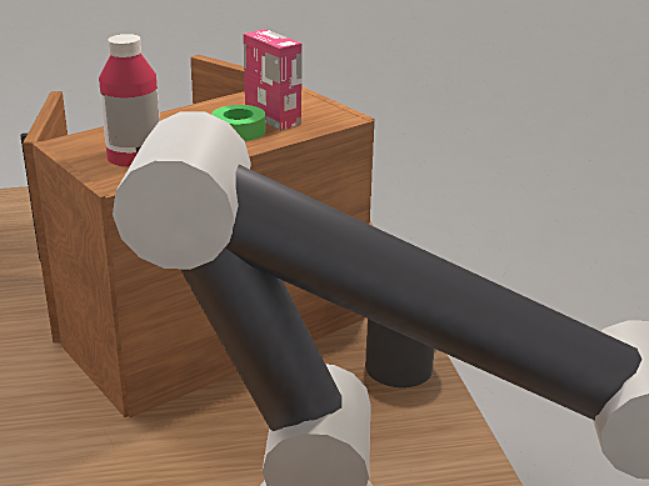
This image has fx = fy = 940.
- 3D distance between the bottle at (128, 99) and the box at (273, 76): 16.8 centimeters
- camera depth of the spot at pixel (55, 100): 105.8 centimeters
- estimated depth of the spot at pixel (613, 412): 69.5 centimeters
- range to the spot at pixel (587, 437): 190.3 centimeters
